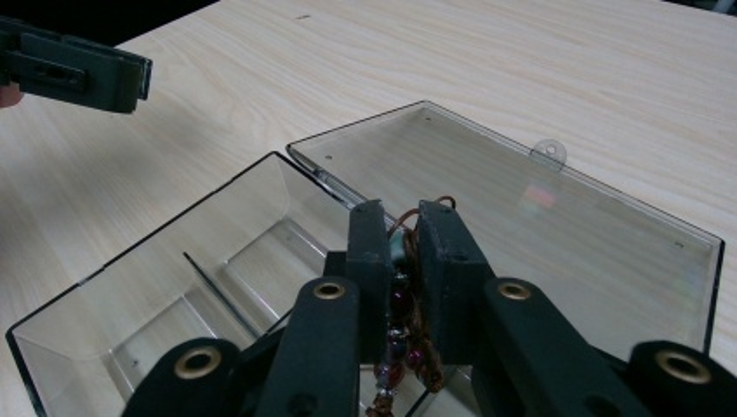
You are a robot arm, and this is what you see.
In the actual world, point [37, 120] is how far from point [458, 258]? Roughly is fine.
~14 inches
Where along the depth axis is point [569, 79], counting from the camera? Roughly is fine.
Estimated at 11 inches.
At what distance from the camera does point [207, 94] appear? Roughly is fine.
12 inches, roughly.
How far is point [569, 79] to point [207, 94]? Roughly is fine.
Approximately 11 inches.
